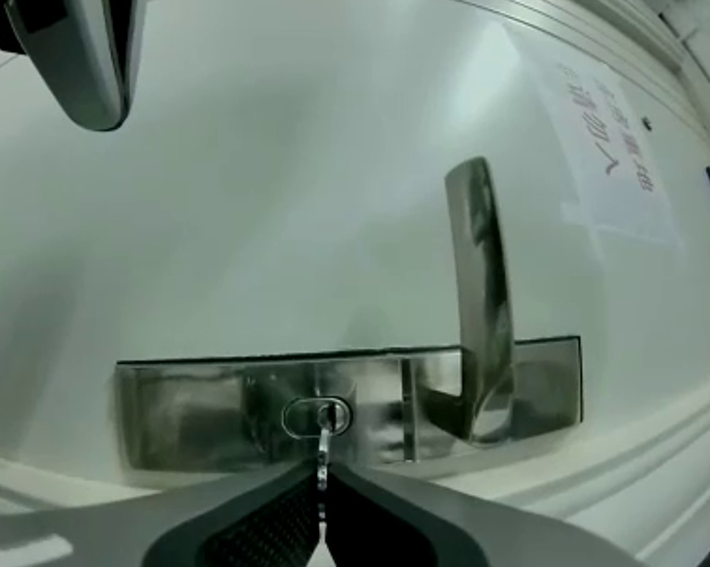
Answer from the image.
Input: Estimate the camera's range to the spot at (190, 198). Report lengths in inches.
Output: 6.9 inches
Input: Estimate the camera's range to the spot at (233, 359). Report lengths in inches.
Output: 6.2 inches
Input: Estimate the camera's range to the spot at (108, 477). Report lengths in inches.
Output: 4.8 inches
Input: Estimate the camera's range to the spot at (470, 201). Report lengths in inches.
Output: 5.1 inches
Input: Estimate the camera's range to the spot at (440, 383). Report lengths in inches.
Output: 6.2 inches
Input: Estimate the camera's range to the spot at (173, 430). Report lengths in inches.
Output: 5.2 inches
